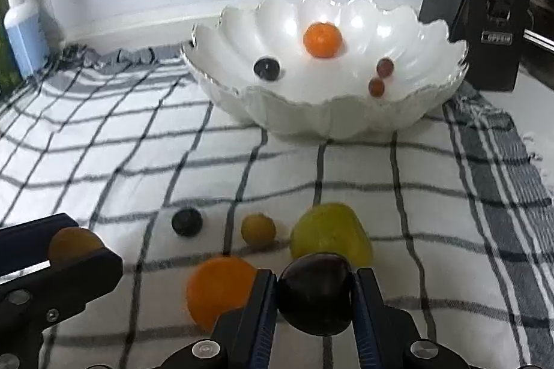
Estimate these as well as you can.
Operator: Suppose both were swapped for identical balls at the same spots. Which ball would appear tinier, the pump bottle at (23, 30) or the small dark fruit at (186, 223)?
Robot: The pump bottle.
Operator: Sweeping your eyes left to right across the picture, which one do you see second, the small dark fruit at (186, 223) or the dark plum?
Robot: The dark plum.
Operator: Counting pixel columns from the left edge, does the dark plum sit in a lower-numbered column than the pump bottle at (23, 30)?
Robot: No.
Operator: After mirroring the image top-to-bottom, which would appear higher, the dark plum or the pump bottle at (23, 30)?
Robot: The dark plum.
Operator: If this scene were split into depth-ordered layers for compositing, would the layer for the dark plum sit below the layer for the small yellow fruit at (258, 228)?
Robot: No.
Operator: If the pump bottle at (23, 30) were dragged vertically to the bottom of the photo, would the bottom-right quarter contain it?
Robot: No.
